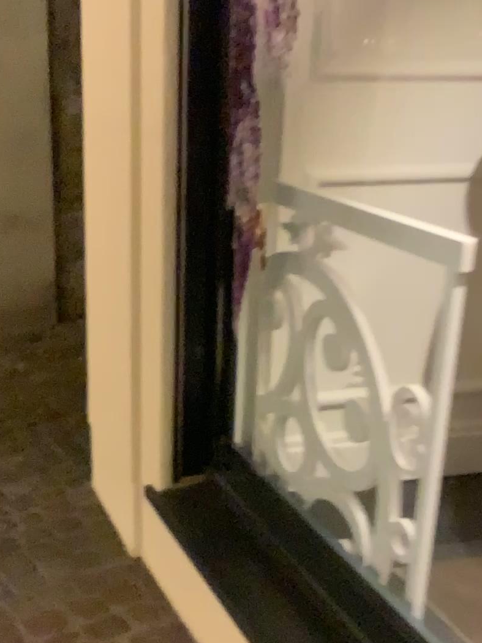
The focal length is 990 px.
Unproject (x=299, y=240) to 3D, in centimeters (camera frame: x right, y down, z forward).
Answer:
(13, -18, 218)

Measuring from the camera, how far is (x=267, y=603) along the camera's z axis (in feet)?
6.67

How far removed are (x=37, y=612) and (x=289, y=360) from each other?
908mm

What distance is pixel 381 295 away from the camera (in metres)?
2.47

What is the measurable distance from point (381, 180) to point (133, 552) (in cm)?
122

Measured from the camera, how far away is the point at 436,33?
2331 mm

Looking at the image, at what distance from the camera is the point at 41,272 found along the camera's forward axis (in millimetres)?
4936

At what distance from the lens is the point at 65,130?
492 centimetres

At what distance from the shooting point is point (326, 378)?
7.71 feet

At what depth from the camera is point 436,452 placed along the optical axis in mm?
1915

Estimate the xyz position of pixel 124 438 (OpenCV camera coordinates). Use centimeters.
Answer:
(-32, 32, 272)

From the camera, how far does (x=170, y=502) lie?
246 cm

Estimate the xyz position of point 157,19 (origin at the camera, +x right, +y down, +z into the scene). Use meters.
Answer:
(-0.20, -0.70, 2.34)

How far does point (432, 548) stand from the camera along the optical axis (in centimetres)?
287
